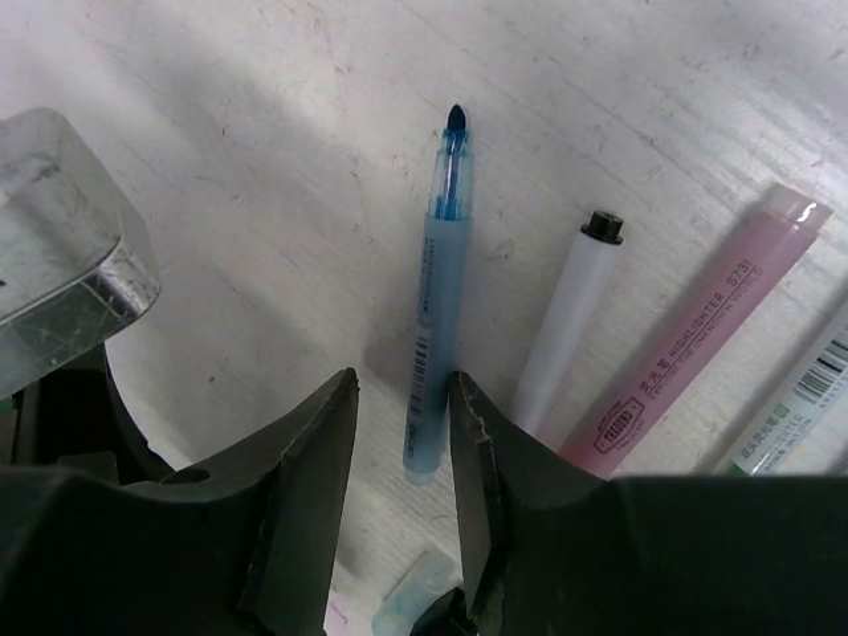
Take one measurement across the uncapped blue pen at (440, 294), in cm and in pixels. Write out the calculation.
Real span ≈ 1.1 cm
Endpoints: (419, 292), (460, 296)
Apparent span = √((460 - 419)² + (296 - 292)²) = 41 px
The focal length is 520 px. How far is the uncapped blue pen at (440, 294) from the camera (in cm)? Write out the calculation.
Depth = focal length · real span / apparent span = 520 · 1.1 / 41 = 14.0 cm
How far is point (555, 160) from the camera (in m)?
0.120
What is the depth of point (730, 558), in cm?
3.1
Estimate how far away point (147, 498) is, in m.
0.043
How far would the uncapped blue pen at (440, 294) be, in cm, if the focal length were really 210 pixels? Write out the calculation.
Depth = focal length · real span / apparent span = 210 · 1.1 / 41 = 5.6 cm
